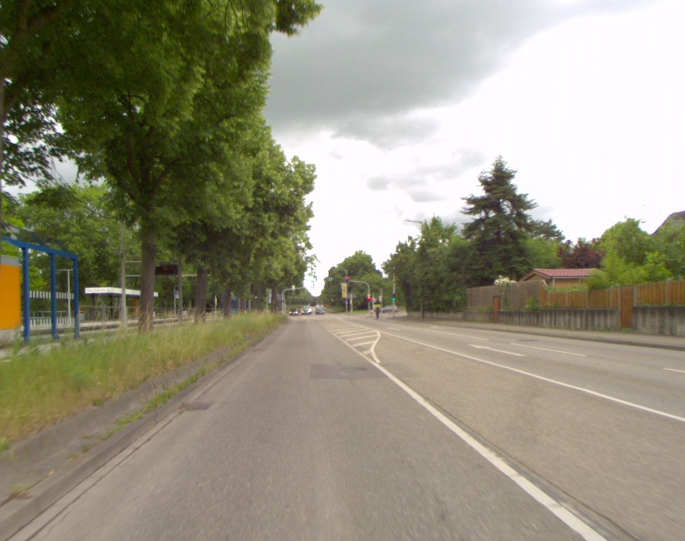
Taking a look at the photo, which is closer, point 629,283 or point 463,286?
point 629,283

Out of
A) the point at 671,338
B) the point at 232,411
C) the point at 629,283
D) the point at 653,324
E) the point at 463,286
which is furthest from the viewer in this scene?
the point at 463,286

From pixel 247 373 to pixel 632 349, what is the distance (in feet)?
39.9

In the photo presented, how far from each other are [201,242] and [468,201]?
2972 cm

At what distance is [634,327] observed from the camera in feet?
71.0

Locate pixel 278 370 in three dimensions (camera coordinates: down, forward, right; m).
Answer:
(2.76, 13.13, -1.82)

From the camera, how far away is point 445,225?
2094 inches

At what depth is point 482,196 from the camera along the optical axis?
4249 cm

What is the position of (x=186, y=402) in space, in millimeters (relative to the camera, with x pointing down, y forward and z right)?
(2320, 8166, -2767)

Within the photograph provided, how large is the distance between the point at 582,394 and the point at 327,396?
4476mm

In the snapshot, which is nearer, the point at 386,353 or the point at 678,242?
the point at 386,353

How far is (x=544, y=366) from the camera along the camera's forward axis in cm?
1237

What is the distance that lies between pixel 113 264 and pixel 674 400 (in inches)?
1814

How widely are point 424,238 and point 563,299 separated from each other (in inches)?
955

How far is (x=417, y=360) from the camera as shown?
14308 mm

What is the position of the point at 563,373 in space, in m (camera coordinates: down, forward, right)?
(2.33, 11.25, 4.89)

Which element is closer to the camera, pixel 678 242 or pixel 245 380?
pixel 245 380

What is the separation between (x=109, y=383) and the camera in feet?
22.3

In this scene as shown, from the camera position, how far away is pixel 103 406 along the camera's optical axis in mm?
6090

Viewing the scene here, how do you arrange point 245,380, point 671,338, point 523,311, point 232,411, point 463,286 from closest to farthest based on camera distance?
point 232,411 → point 245,380 → point 671,338 → point 523,311 → point 463,286

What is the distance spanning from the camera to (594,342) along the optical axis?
62.3 feet

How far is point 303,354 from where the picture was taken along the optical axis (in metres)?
16.8

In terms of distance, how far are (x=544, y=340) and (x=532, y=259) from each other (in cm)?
2494
